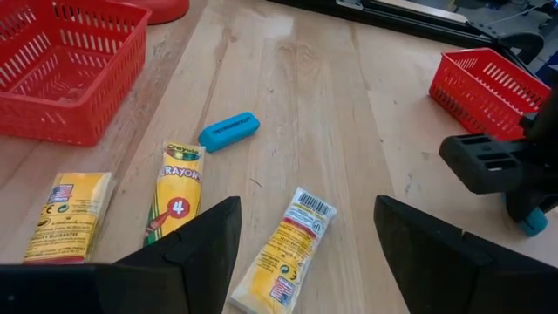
In a top-to-bottom list of what's in the photo, would the light-blue eraser be placed ahead of the yellow crayon packet located at (x=177, y=195)? yes
Going by the picture, should the yellow crayon packet located at (x=177, y=195) be shifted left or right to make it more off-centre? left
In standard image coordinates, where y grows downward, which of the yellow crayon packet located at (x=177, y=195) or the light-blue eraser has the larger y value? the yellow crayon packet
